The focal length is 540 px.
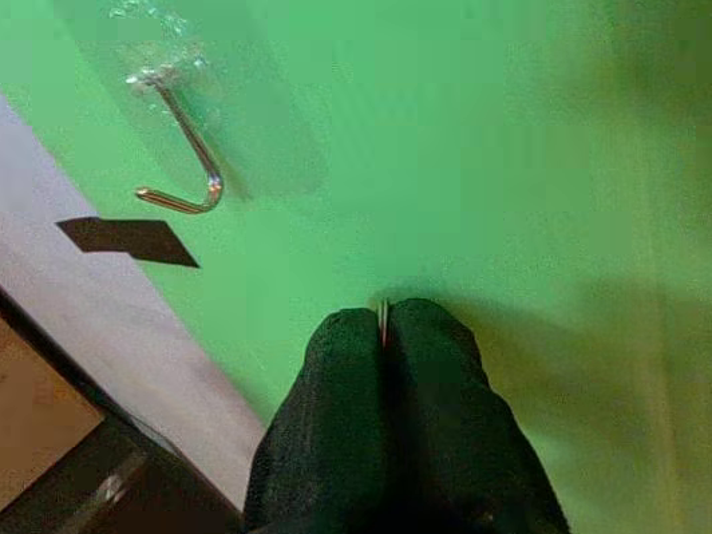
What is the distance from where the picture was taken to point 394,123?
0.08 m

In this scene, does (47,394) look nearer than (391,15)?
No

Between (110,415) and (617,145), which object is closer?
(617,145)

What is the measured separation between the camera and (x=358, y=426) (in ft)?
0.21

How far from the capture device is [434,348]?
0.264 ft

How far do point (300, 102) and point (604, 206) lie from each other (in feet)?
0.15

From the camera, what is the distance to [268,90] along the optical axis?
8.7cm

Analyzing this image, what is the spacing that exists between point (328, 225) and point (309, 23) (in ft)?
0.12

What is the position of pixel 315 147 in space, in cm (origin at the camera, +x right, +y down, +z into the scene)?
(-0.7, -2.0, 8.9)

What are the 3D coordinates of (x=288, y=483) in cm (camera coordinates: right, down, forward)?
(-0.8, 2.4, 5.9)

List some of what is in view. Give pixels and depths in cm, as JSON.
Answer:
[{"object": "metal hook", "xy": [197, 145], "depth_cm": 10.2}]

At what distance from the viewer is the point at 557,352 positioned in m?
0.09

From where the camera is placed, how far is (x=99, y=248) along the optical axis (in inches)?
8.47

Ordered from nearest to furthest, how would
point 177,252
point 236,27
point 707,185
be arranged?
point 707,185 → point 236,27 → point 177,252

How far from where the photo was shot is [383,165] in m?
0.08

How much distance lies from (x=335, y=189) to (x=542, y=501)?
0.06 meters

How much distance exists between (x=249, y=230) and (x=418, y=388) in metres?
0.06

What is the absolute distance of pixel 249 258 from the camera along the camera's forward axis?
13.2 cm
